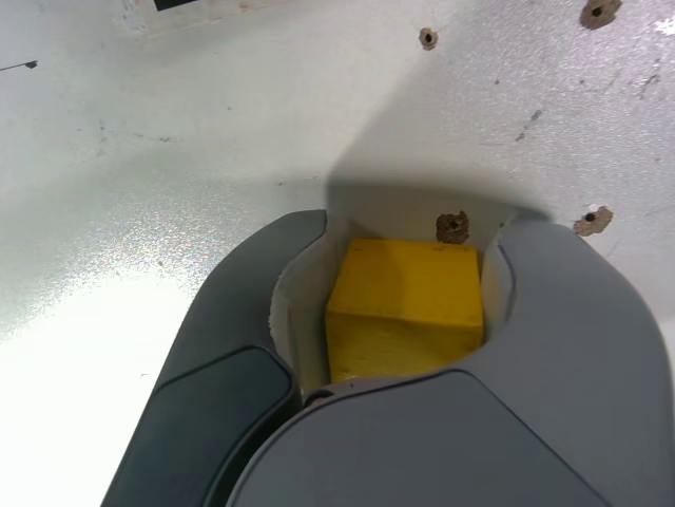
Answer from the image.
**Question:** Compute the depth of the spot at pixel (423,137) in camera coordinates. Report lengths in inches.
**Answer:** 4.7 in.

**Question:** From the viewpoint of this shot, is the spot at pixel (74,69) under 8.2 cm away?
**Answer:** No.

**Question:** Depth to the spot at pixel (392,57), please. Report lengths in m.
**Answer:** 0.109 m.

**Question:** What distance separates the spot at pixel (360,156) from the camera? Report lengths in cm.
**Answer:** 12.6 cm.

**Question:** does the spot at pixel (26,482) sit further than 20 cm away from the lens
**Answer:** Yes.

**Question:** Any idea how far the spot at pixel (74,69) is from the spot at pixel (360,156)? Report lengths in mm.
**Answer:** 97 mm.

